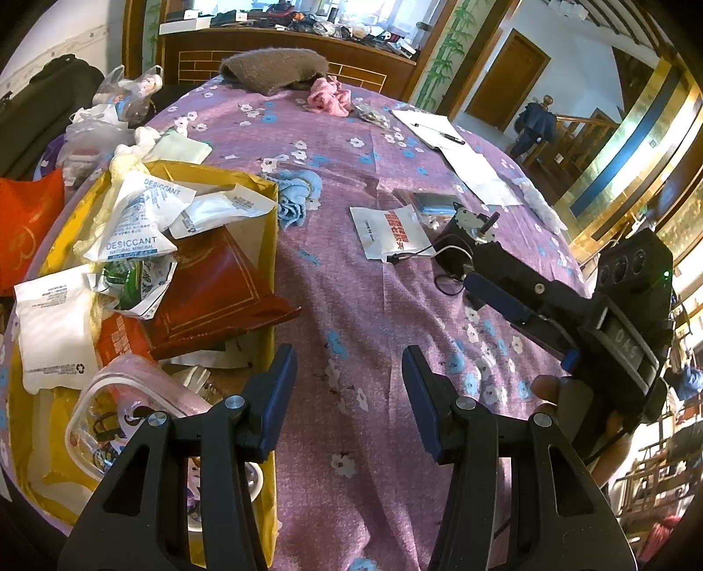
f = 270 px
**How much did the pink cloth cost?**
Can't tell from a photo

**If you stretched a string from the red pouch seen at 220,290 straight to the point at 271,399, how long would it be? Reply in plain English.**
About 8.5 centimeters.

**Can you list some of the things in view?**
Yellow box, packets, plastic tub, cloths, papers, pen, black device

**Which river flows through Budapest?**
The Danube

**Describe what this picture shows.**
A black two-fingered gripper is over a purple flowered sheet with a yellow box of packets on the left, a few cloths and papers further back, and another black device on the right.

**At what distance from the camera does the red pouch seen at 220,290 appear? Reply in plain English.**
It's roughly 14.3 centimeters from the lens.

